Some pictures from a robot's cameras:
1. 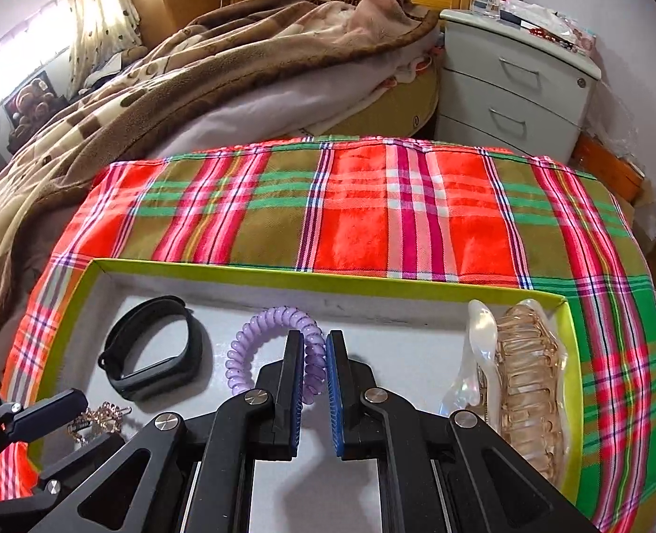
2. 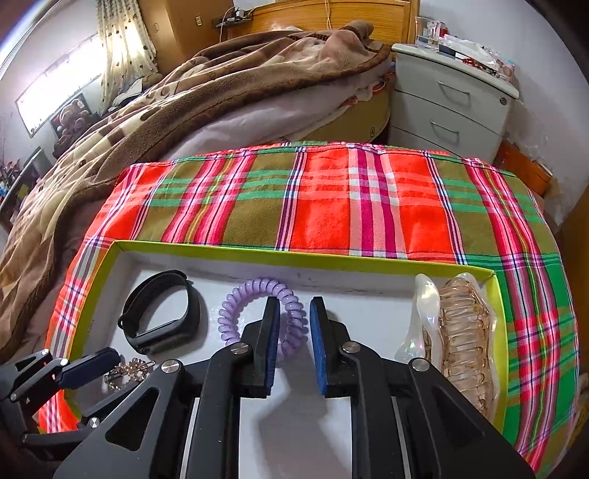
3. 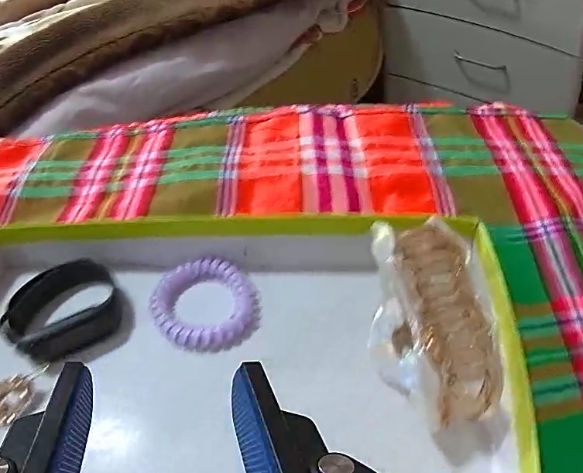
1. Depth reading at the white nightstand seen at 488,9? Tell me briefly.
Roughly 0.696 m.
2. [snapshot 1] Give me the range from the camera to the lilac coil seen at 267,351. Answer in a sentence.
Its depth is about 0.136 m.
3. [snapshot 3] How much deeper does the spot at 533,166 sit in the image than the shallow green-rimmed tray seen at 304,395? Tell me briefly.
About 0.105 m further away.
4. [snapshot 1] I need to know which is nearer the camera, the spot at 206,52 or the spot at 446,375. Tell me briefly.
Closer: the spot at 446,375
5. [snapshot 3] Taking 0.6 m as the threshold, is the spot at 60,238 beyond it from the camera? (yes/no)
no
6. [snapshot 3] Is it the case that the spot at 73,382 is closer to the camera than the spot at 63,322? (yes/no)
yes
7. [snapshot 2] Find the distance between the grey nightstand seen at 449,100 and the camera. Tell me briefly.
Depth: 0.433 m.
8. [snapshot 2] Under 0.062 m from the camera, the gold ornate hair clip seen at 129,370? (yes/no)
no
